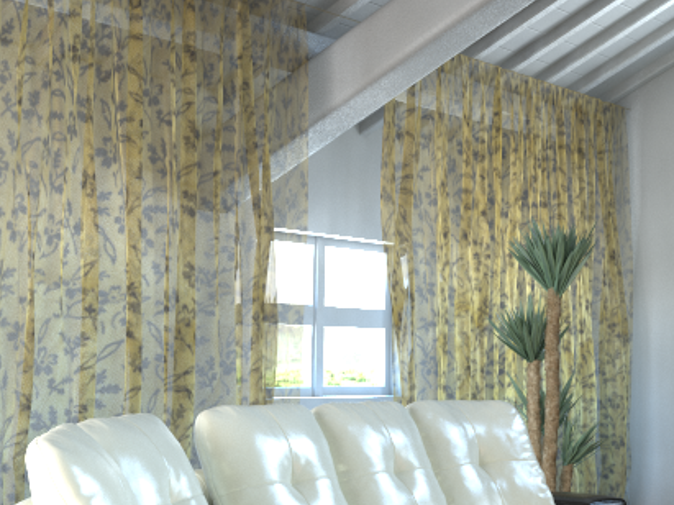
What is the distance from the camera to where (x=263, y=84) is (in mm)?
11843

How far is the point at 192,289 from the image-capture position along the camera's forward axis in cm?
1308

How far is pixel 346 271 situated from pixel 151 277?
7.90 ft

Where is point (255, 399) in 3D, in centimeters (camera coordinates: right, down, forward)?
(-82, 144, 1457)

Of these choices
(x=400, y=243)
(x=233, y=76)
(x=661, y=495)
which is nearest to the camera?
(x=661, y=495)

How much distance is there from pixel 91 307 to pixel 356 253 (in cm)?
560

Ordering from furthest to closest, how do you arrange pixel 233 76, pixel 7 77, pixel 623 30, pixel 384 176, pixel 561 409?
pixel 384 176 → pixel 233 76 → pixel 7 77 → pixel 623 30 → pixel 561 409

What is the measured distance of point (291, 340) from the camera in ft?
39.3

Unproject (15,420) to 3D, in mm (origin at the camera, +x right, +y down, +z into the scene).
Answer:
(-2145, 1116, 9752)

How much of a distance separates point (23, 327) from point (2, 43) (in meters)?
2.13

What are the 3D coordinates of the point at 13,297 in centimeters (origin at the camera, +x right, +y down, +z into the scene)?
(-223, 31, 1003)

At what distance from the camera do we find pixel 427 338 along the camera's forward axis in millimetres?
13538

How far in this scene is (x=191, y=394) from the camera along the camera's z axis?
12908mm

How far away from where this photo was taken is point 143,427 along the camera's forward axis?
3.26 metres

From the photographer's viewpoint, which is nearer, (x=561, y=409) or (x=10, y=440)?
(x=561, y=409)

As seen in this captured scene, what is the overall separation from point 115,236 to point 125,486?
7883 millimetres

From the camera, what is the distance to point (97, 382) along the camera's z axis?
34.1 feet

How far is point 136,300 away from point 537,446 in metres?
7.46

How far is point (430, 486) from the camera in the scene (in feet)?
13.5

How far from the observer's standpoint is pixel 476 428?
4.46m

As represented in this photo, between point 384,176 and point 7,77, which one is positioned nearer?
point 7,77

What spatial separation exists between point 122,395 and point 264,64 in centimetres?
267

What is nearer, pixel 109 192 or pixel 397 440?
pixel 397 440
